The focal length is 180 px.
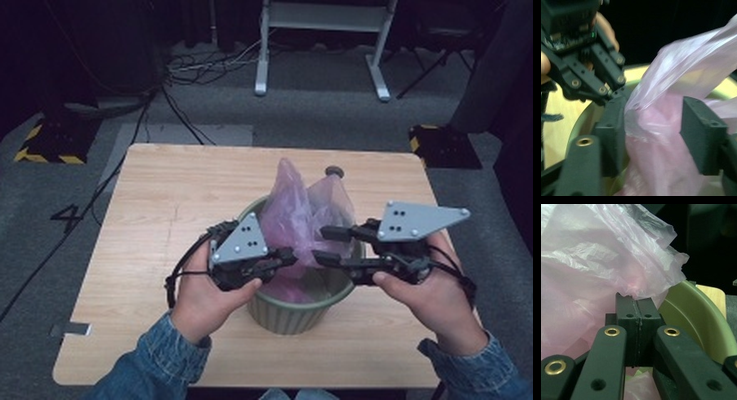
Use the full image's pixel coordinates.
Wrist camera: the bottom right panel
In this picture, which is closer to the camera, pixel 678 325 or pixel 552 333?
pixel 552 333

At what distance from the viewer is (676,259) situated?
127 mm

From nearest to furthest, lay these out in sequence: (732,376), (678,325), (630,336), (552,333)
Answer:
1. (732,376)
2. (630,336)
3. (552,333)
4. (678,325)

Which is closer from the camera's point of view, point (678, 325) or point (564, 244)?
point (564, 244)

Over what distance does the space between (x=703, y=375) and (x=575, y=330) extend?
0.262 feet

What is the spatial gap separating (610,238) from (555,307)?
5.4 centimetres

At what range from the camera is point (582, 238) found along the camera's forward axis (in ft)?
0.331

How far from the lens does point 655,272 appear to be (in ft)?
0.368

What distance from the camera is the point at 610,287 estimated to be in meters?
0.108

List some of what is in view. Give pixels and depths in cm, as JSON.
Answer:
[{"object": "bag", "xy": [567, 272], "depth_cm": 10.2}]

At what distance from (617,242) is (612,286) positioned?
0.026 m

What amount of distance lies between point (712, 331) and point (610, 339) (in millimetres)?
109

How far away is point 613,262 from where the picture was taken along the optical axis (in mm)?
107

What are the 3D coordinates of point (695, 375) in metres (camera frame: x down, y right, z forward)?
(0.022, 0.016, 0.054)

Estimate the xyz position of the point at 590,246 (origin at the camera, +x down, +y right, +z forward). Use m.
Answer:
(-0.033, -0.029, 0.103)

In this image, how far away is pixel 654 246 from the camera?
116 millimetres

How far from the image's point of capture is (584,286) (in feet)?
0.348

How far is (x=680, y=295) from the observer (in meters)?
0.188
